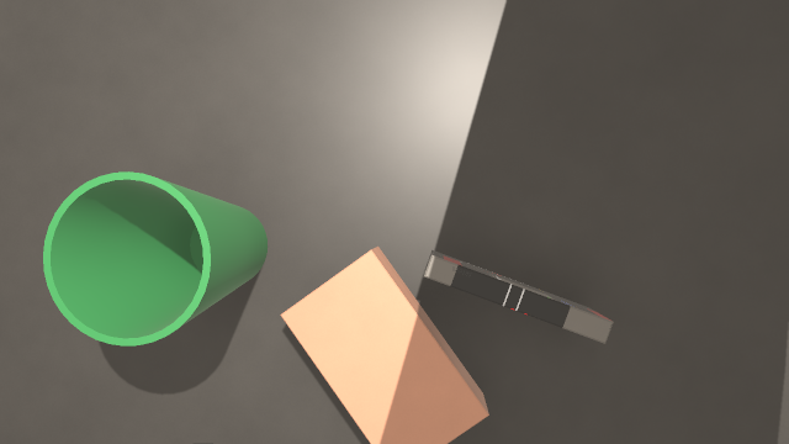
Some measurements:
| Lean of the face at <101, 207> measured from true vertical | 6 degrees |
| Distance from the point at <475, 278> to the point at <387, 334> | 2.1 inches |
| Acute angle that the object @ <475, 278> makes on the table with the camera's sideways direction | 20 degrees |
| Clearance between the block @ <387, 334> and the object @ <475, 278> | 0.6 inches |
